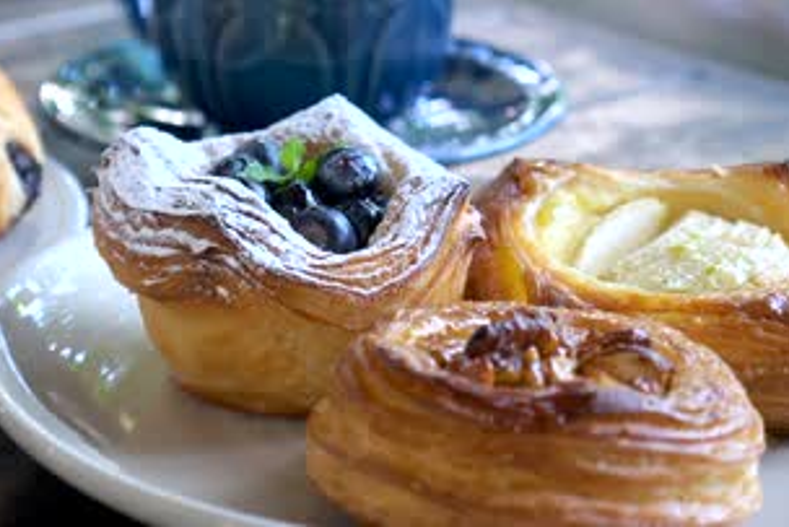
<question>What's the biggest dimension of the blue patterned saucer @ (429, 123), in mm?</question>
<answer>Looks like 157 millimeters.</answer>
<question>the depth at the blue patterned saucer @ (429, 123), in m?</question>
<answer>Somewhere near 0.804 meters.</answer>
